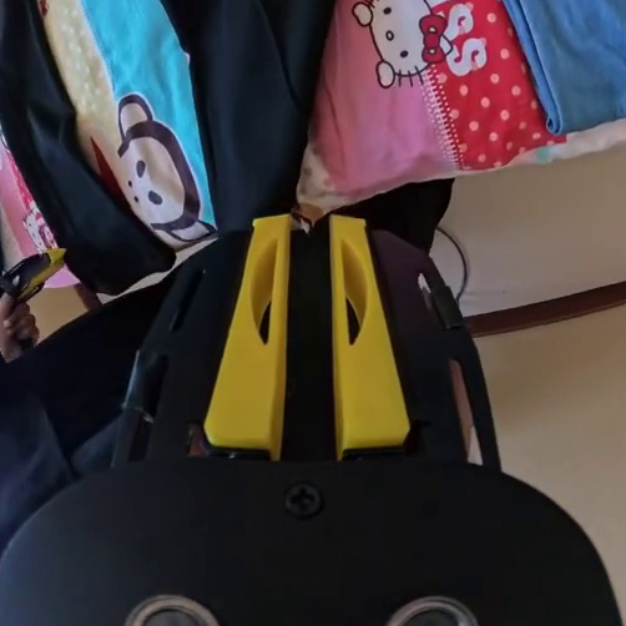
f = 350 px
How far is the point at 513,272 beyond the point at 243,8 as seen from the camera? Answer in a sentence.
Seen from the camera, the point at 513,272 lies further off than the point at 243,8 by about 0.670 m.
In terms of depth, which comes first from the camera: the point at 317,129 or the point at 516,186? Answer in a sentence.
Out of the point at 317,129 and the point at 516,186, closest to the camera is the point at 317,129.
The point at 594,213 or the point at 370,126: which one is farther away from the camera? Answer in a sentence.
Looking at the point at 594,213 and the point at 370,126, the one further back is the point at 594,213.
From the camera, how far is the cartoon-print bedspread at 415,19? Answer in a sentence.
The z-distance from the camera to the cartoon-print bedspread at 415,19 is 0.185 m.
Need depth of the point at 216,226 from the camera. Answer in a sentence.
The camera sees the point at 216,226 at a depth of 0.323 m.
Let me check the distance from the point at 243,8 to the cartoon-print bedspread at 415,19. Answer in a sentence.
The vector from the point at 243,8 to the cartoon-print bedspread at 415,19 has a length of 0.130 m.
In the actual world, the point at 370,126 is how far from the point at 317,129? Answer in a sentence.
From the point at 370,126 to the point at 317,129 it is 0.043 m.
